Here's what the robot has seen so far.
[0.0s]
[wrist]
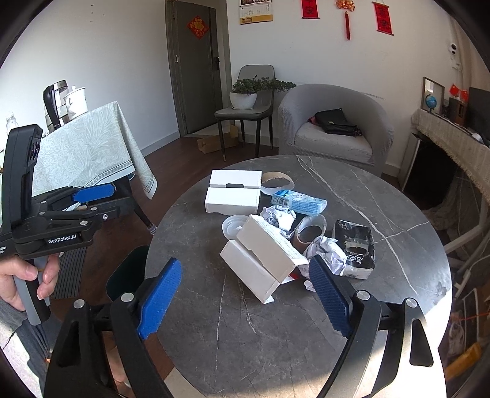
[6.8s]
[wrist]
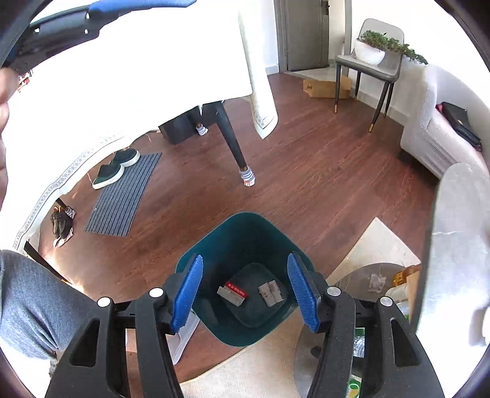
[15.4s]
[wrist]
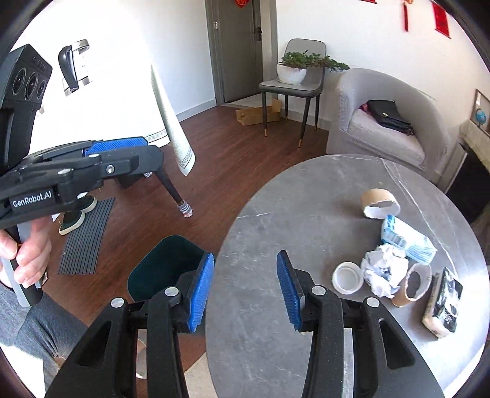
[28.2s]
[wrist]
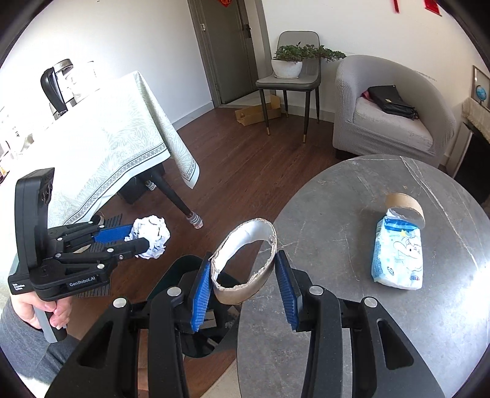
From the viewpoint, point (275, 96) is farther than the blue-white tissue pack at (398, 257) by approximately 137.8 centimetres.
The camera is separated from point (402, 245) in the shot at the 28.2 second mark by 13.6 centimetres.
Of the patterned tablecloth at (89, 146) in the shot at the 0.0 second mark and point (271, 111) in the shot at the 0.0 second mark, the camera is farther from point (271, 111) in the shot at the 0.0 second mark.
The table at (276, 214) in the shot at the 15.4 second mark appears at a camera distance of 21.5 centimetres.
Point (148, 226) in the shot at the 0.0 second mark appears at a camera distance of 88.7 centimetres.
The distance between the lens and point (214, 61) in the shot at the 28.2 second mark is 170.3 centimetres.
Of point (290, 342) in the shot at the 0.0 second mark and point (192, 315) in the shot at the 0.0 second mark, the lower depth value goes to point (290, 342) in the shot at the 0.0 second mark.
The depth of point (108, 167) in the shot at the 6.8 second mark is 95.3 centimetres.
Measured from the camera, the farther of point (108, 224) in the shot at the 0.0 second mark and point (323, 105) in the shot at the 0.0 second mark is point (323, 105) in the shot at the 0.0 second mark.
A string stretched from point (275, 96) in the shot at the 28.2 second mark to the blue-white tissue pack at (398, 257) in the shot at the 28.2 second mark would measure 174.4 centimetres.
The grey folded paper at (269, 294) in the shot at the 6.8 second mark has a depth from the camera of 53.5 centimetres.
